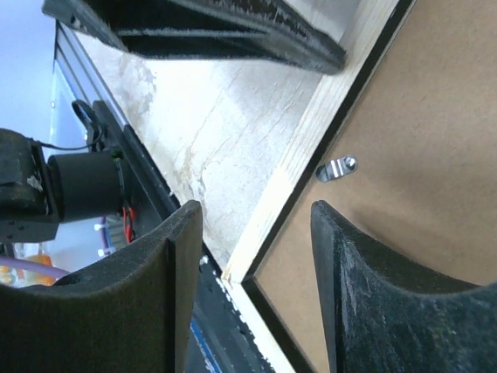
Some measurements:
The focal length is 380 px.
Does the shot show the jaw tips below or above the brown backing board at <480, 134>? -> Below.
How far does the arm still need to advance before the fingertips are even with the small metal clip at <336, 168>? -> 21 mm.
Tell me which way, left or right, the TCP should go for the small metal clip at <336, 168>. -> Right.
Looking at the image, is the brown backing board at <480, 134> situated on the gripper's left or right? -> Right.
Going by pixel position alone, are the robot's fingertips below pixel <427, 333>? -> No.
